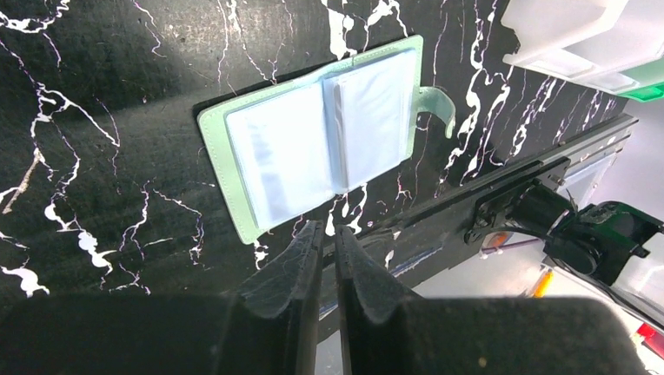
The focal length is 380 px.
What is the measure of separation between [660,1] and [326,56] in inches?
10.87

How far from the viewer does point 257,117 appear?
0.213 metres

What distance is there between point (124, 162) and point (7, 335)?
0.182 m

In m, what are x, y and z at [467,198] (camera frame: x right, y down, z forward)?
(0.156, 0.012, 0.433)

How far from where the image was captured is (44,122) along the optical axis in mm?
163

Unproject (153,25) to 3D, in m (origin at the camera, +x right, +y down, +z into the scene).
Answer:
(-0.080, -0.072, 0.166)

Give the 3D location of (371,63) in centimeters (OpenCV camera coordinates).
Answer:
(2.5, -7.8, 23.6)

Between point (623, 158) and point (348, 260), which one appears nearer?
point (348, 260)

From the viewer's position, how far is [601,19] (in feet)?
0.775

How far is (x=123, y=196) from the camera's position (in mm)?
202

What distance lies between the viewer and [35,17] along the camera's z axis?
0.468 ft

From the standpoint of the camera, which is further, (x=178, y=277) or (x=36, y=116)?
(x=178, y=277)

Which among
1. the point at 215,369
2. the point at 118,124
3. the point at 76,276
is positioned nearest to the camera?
the point at 215,369

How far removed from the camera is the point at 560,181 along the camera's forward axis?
0.548 m

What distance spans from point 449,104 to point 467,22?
0.200 feet

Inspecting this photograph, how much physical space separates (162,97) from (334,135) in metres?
0.107

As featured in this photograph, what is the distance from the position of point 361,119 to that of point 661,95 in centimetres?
46.6

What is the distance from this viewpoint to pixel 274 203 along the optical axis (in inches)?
10.02

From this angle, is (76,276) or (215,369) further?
(76,276)

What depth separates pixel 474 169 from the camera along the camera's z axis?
0.405 m

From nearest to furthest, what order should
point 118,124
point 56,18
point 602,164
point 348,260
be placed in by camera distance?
point 348,260 → point 56,18 → point 118,124 → point 602,164

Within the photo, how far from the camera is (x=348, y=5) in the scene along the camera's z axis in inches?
8.42

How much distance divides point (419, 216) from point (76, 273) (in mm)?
300
